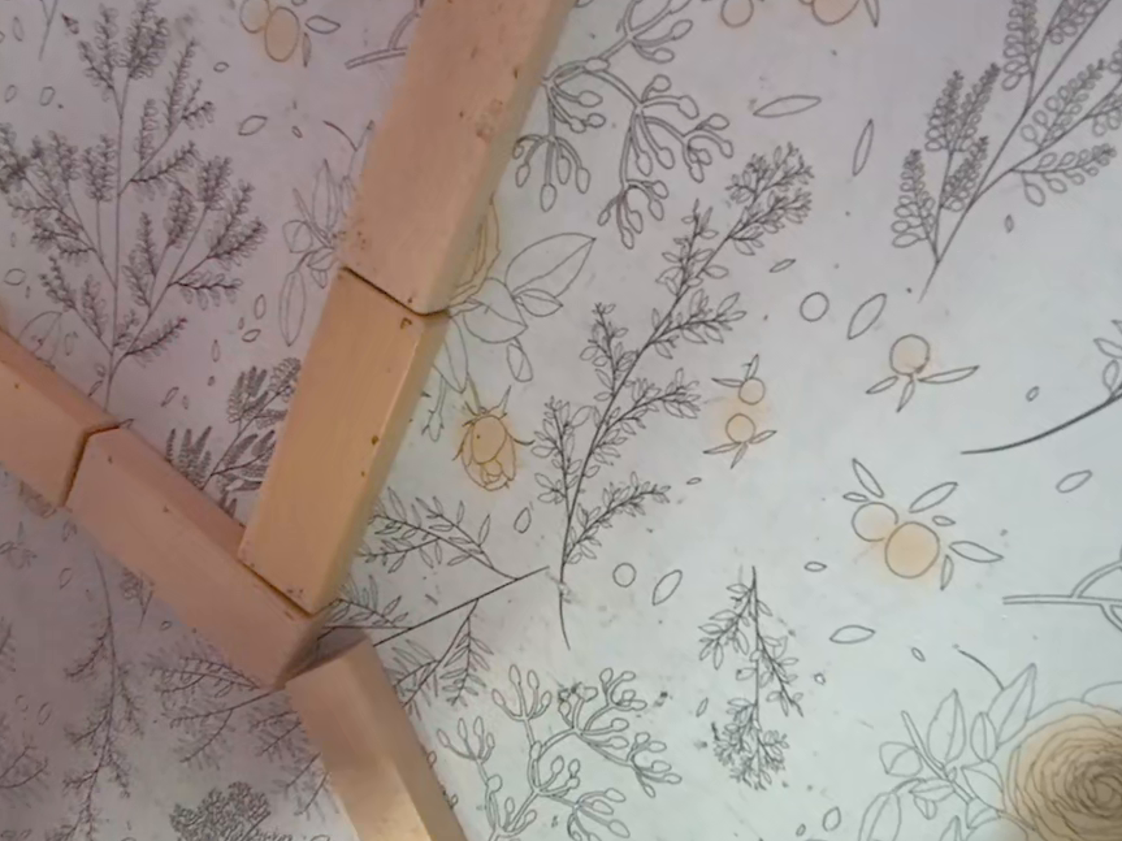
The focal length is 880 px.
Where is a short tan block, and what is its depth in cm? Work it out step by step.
Pixel: (380, 777)
Opposite edges: (341, 805), (428, 762)
Apparent size = √((428 - 341)² + (805 - 762)²) = 97 px
Real size ≈ 2.9 cm
Depth = focal length · real size / apparent size = 880 · 2.9 / 97 = 26.3 cm
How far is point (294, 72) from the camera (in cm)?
24.0
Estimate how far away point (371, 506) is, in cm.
25.1
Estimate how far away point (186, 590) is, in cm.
27.0
